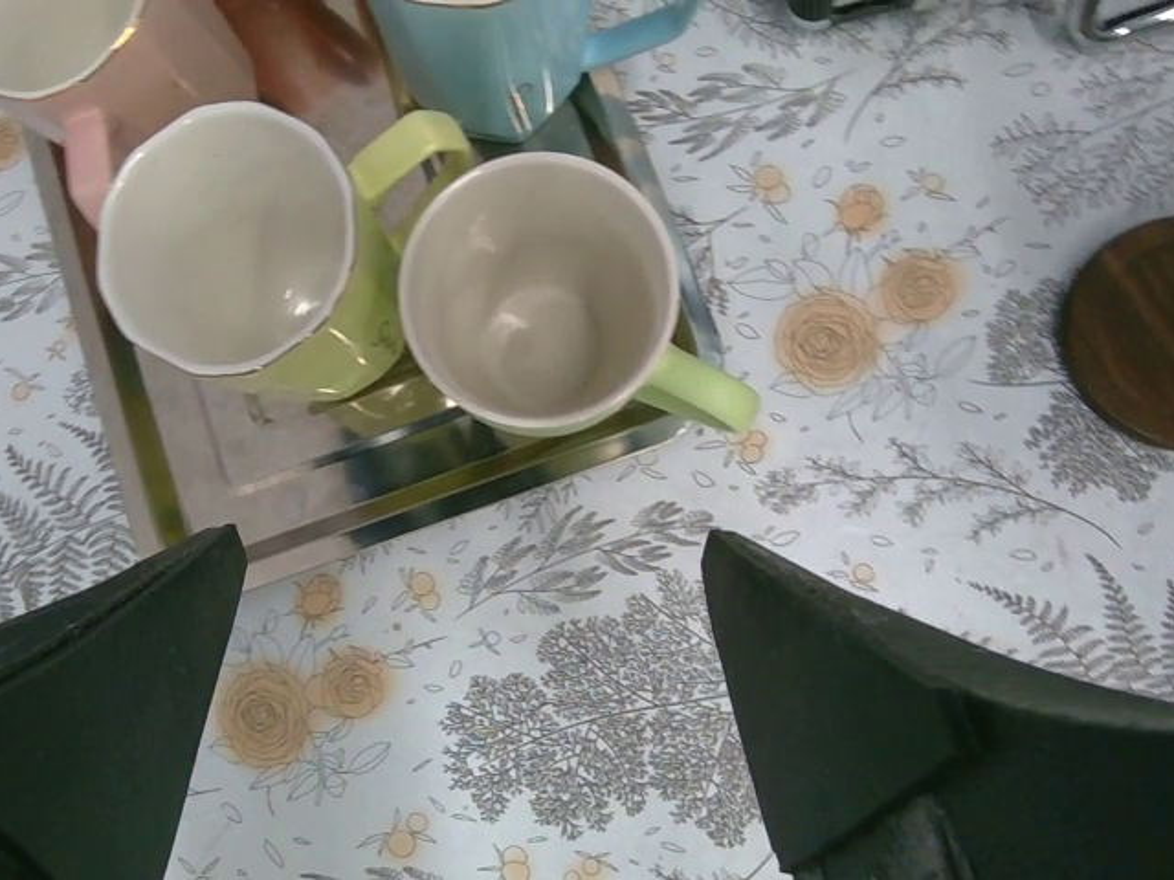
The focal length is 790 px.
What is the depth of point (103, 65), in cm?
24.4
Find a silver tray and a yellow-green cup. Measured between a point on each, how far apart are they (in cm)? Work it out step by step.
Silver tray: at (329, 475), depth ≈ 33.9 cm
Yellow-green cup: at (246, 246), depth ≈ 30.5 cm
Difference across the image ≈ 9.3 cm
Depth difference = 33.9 - 30.5 = 3.4 cm
Distance = √(difference across the image² + depth difference²) = √(9.3² + 3.4²) = 9.9 cm
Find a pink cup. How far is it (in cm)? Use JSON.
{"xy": [96, 68], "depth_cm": 24.4}
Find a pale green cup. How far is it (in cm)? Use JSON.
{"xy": [538, 261], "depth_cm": 30.5}
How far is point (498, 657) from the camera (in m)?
0.323
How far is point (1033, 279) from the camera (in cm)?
30.5
